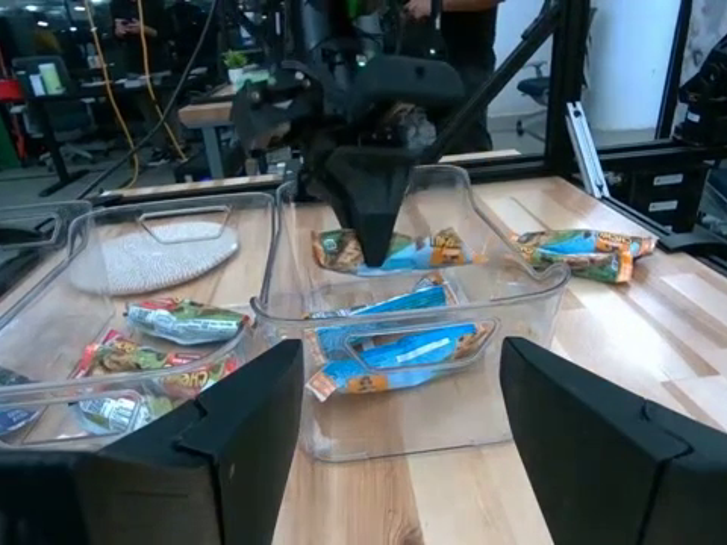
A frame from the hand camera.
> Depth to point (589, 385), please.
roughly 8.0 centimetres
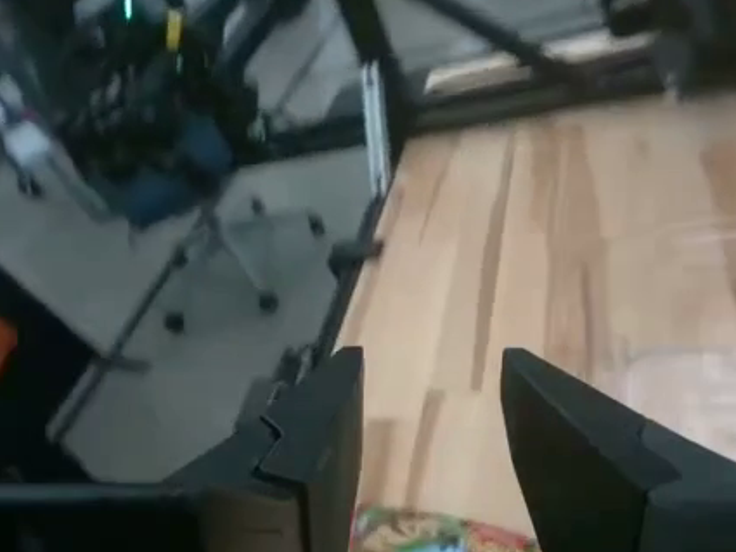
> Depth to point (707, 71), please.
roughly 57.3 centimetres
